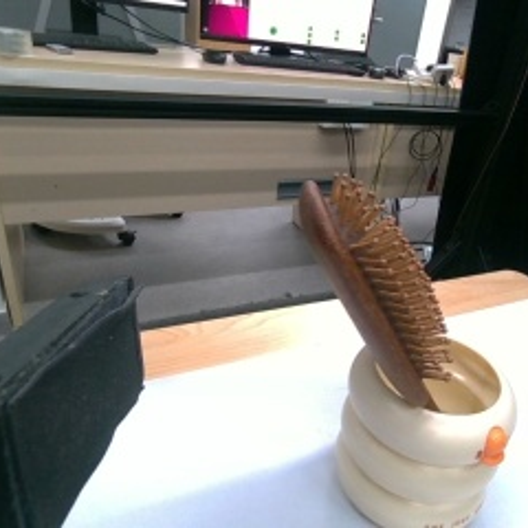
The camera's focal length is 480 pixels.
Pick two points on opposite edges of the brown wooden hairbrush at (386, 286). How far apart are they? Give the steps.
Physical size ≈ 4.1 cm
Opposite edges: (345, 309), (420, 268)
Size in pixels = √((420 - 345)² + (309 - 268)²) = 85 px
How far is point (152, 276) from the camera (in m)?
1.689
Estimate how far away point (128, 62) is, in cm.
121.6
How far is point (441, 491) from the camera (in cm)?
26.9
